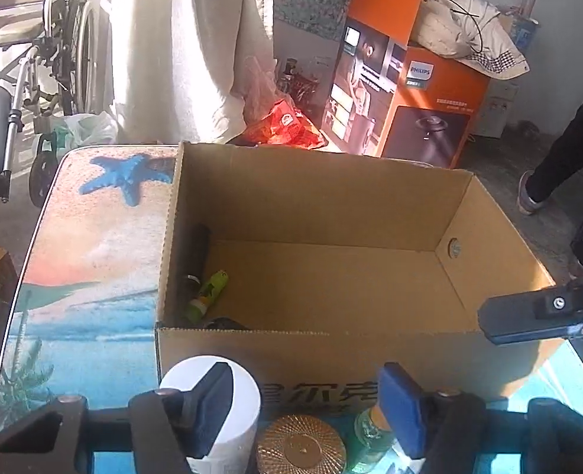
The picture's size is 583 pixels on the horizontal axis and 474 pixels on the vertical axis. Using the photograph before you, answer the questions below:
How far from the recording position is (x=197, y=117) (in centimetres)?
140.1

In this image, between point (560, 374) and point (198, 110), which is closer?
point (560, 374)

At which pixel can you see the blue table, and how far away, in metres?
(65, 339), 0.338 metres

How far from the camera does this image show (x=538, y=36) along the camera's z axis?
7.212 ft

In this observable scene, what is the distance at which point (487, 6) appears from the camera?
144.2cm

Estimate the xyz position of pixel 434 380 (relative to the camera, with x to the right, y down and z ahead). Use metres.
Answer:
(0.109, 0.108, 0.310)

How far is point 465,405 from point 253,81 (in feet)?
5.297

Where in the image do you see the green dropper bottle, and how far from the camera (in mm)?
(369, 437), 263 mm

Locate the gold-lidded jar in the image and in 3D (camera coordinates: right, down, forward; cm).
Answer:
[300,452], at (0.5, 13.6, 25.6)

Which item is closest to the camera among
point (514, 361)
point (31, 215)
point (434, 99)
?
point (514, 361)

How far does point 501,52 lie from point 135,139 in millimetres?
1339

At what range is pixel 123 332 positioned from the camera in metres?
0.357

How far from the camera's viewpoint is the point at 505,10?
196.2cm

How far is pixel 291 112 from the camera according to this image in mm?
1616

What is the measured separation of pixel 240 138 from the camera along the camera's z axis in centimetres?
165.4

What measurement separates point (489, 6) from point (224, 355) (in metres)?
1.749

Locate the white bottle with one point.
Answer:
(236, 398)

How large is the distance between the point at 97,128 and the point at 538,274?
1.312 meters

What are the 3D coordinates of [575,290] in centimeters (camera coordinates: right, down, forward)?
(12.3, 2.2, 16.2)

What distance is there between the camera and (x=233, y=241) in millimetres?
478

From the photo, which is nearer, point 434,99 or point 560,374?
point 560,374
